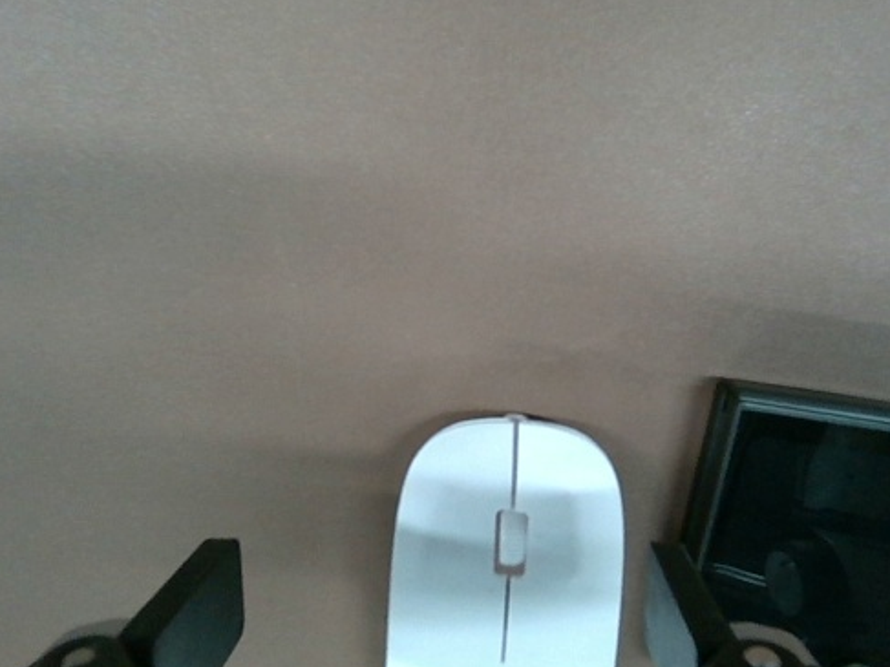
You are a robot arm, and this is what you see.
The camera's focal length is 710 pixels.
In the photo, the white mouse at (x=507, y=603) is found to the right of the gripper.
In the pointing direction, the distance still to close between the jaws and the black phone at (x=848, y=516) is 0.012 m.
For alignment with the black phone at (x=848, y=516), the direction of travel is right.
